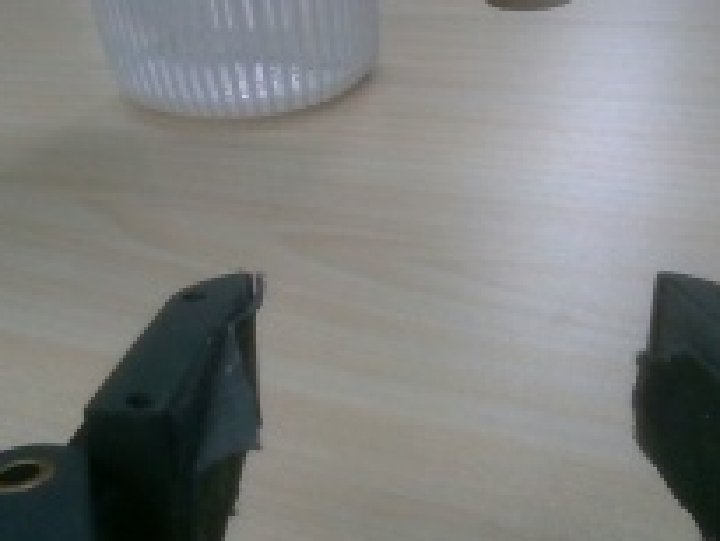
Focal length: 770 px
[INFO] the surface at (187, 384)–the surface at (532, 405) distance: 0.126m
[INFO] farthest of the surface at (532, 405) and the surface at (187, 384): the surface at (532, 405)
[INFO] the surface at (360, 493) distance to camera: 0.169m
